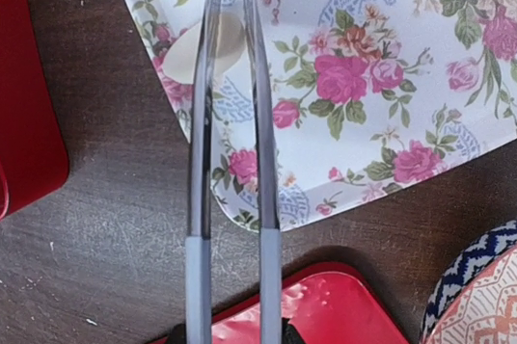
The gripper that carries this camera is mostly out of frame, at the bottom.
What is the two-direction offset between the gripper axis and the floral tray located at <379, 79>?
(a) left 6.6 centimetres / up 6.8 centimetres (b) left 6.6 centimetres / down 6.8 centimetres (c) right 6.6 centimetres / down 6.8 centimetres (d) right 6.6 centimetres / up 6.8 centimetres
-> d
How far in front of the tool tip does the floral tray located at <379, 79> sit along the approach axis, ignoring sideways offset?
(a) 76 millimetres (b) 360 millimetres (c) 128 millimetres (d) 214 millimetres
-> a
